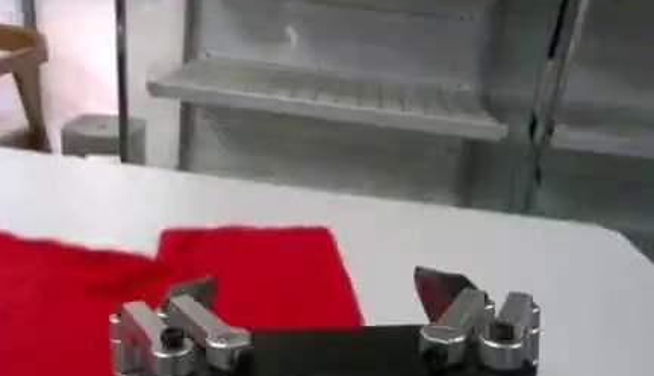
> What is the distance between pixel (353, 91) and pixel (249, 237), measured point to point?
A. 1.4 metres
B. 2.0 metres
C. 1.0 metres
C.
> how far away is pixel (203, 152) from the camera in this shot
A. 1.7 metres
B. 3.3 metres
A.
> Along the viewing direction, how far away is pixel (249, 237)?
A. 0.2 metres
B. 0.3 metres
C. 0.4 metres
C.
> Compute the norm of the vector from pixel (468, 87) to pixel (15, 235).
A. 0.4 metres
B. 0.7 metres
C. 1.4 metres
C.
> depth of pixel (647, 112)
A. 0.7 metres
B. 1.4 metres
B.
